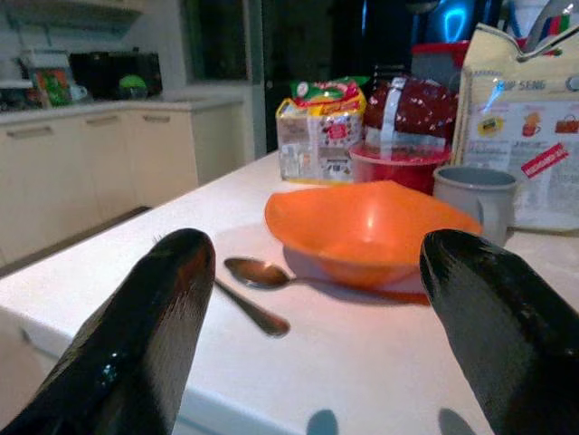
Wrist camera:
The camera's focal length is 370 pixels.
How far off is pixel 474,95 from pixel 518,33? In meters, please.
0.267 m

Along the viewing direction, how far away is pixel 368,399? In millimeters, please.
220 mm

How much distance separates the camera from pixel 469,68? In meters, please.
0.414 m

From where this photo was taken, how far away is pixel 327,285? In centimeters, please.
33.4 cm

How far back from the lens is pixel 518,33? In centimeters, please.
57.1 cm

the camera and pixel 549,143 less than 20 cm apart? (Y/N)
N

